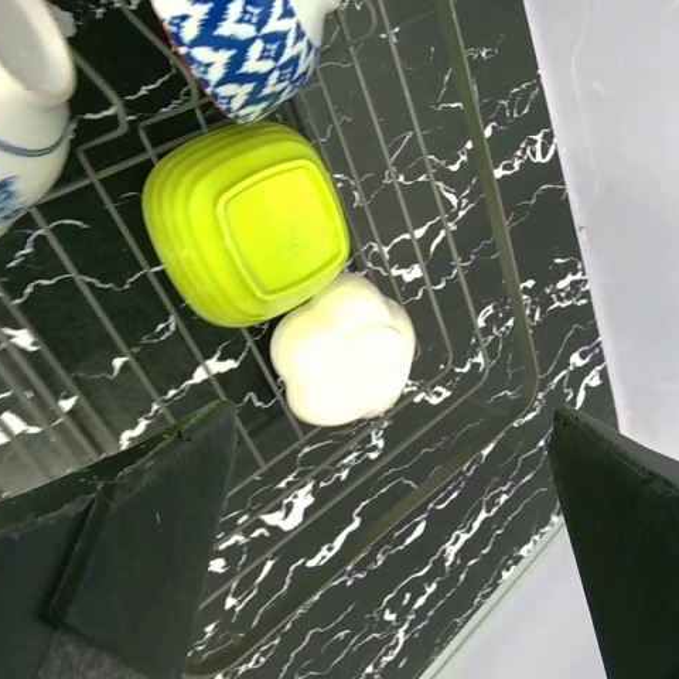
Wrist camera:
If the white bowl at [7, 85] were slid straight up to the top edge of the photo, would it still be in the left half? -> yes
Suppose the picture is rotated 270 degrees clockwise. Is the white bowl at [7, 85] then in the bottom or top half? -> bottom
